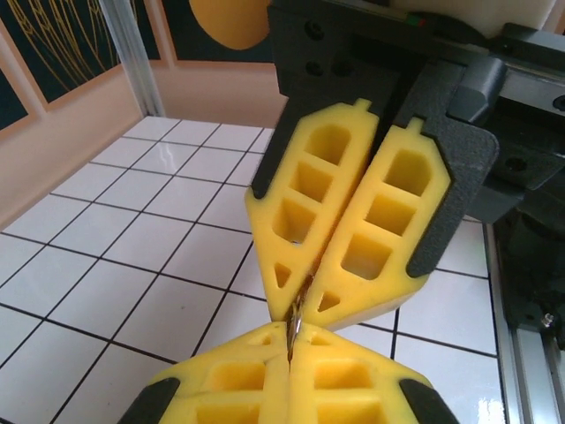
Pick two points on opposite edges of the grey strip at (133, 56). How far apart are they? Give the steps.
Actual size ≈ 5.9 cm
Opposite edges: (121, 61), (146, 52)
Apparent size = sqrt((146 - 121)^2 + (61 - 52)^2) = 27 px
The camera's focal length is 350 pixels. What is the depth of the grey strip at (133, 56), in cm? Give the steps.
Depth = focal length * actual size / apparent size = 350 * 5.9 / 27 = 76.5 cm
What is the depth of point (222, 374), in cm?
7.2
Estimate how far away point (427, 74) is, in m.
0.091
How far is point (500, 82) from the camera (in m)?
0.091
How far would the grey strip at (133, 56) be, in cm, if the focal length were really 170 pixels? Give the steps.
Depth = focal length * actual size / apparent size = 170 * 5.9 / 27 = 37.1 cm
